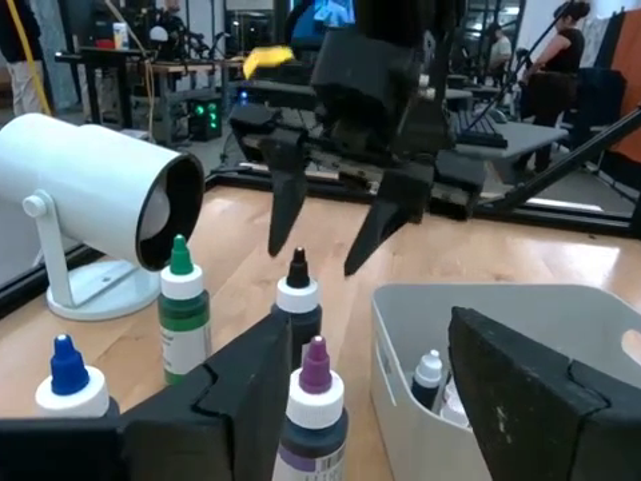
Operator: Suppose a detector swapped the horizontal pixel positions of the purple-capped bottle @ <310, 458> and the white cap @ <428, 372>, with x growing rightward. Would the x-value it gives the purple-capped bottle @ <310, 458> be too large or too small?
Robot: too large
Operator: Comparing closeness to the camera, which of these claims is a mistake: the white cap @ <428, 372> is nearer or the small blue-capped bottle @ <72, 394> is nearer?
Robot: the white cap is nearer
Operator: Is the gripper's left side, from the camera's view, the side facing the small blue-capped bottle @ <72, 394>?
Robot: yes
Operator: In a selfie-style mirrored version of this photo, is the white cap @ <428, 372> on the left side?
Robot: yes
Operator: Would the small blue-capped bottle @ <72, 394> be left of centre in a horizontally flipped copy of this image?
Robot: no
